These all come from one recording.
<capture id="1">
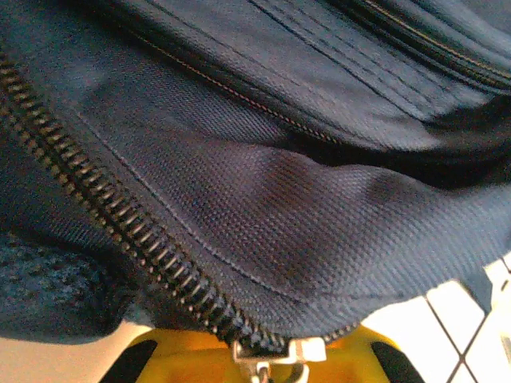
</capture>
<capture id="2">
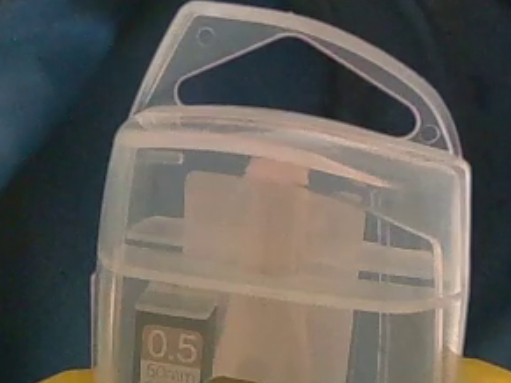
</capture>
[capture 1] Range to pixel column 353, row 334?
6.7 centimetres
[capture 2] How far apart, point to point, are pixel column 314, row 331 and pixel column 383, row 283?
0.9 centimetres
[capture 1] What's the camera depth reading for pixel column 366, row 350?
6.1 centimetres
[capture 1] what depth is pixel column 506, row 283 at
23.8 centimetres
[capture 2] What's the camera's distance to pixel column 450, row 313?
7.9 centimetres
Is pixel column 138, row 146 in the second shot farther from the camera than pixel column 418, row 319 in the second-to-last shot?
nope
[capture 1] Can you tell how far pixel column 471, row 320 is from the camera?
21.0 centimetres
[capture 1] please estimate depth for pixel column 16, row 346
10.5 centimetres
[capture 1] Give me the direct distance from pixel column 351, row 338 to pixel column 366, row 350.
0.5 centimetres
